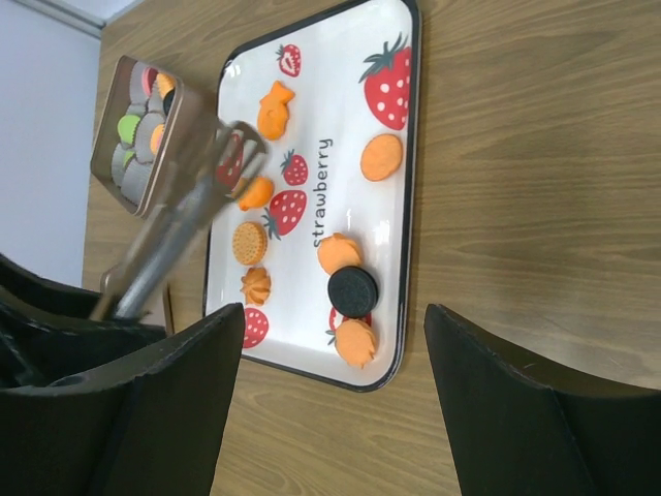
After swapping the black cookie at (352,286) with the small orange cookie at (249,240), is the black cookie at (352,286) on the right or left side of the small orange cookie at (249,240), as seen by the camera? Format: JSON
=> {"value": "left"}
Which direction, right or left, is a sideways-moving arm going if it passes over the small orange cookie at (249,240) before the black cookie at (352,286)? Format: JSON
=> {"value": "right"}
